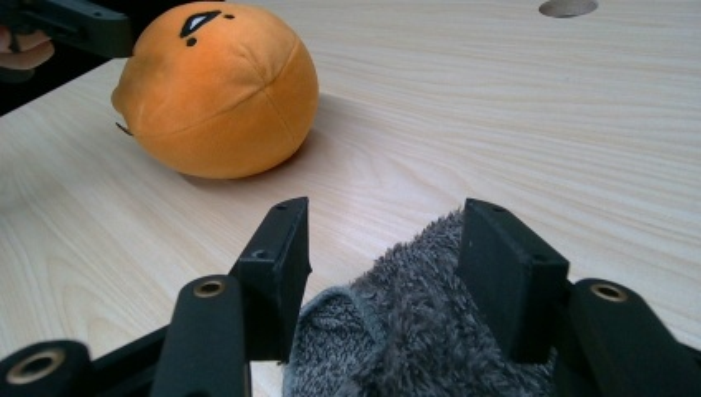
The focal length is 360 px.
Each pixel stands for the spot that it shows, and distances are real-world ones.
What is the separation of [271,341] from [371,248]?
0.406 feet

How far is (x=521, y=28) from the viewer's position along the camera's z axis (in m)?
0.330

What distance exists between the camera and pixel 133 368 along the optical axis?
62mm

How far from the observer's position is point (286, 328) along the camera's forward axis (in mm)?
77

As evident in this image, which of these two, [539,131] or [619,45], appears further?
[619,45]

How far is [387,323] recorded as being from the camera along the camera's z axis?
14.5cm

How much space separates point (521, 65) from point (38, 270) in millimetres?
386

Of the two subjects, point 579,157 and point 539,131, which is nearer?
point 579,157

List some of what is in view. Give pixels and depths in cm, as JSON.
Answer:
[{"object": "grey cloth", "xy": [414, 348], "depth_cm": 11.4}]

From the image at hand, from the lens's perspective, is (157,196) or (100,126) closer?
(157,196)

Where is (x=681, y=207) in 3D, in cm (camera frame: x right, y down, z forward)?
(16.1, 0.4, 17.2)

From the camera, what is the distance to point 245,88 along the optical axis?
19.5 centimetres

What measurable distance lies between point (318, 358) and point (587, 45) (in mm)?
312

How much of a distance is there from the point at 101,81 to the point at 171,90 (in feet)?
1.252

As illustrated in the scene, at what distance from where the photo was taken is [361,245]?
0.650ft

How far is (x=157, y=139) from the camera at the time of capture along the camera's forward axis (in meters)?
0.210

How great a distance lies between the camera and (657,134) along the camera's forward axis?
20.6cm

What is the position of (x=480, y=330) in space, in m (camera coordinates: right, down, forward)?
(0.046, 0.045, 0.124)
